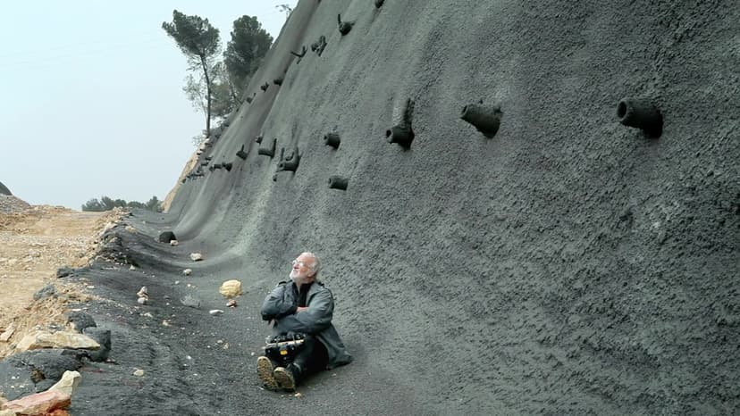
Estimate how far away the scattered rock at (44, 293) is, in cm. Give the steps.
Opposite edges: (33, 298), (55, 287)
Real span: about 23.1 cm
Span in pixels = sqrt((55 - 33)^2 + (298 - 287)^2) = 25 px
Focal length: about 750 px
Distance from the camera = focal length * real span / span in pixels = 750 * 23.1 / 25 = 693.0 cm
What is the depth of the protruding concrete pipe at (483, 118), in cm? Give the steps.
Opposite edges: (460, 116), (502, 116)
Real span: about 28.6 cm
Span in pixels = 502 - 460 = 42 px
Distance from the camera = focal length * real span / span in pixels = 750 * 28.6 / 42 = 510.7 cm
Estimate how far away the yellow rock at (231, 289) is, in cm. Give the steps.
Opposite edges: (218, 289), (242, 289)
Real span: about 27.7 cm
Span in pixels = 242 - 218 = 24 px
Distance from the camera = focal length * real span / span in pixels = 750 * 27.7 / 24 = 865.6 cm
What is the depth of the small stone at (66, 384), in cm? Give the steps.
Opposite edges: (47, 390), (81, 376)
Real span: about 17.9 cm
Span in pixels = sqrt((81 - 47)^2 + (390 - 376)^2) = 37 px
Distance from the camera = focal length * real span / span in pixels = 750 * 17.9 / 37 = 362.8 cm
